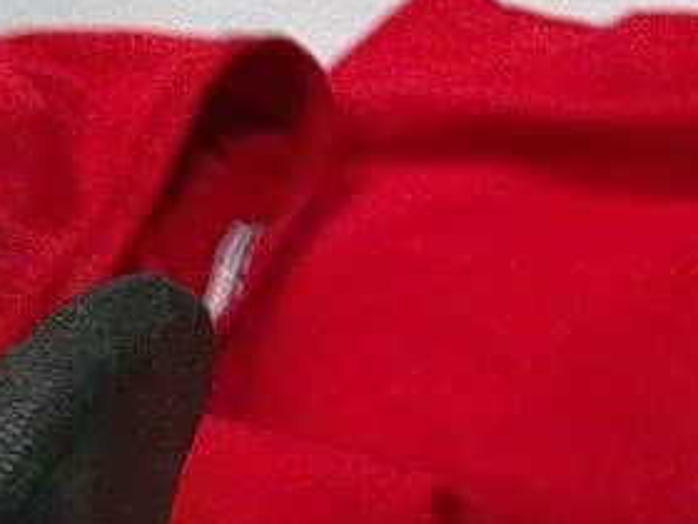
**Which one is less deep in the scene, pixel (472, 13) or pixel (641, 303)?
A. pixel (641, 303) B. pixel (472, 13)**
A.

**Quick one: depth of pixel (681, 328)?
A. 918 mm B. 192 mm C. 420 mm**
B.

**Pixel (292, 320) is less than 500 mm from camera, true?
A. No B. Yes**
B.

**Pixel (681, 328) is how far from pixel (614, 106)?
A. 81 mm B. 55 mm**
B.

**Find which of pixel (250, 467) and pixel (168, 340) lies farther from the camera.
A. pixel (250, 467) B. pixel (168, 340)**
A.

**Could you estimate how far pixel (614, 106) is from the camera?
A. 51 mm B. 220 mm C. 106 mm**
B.

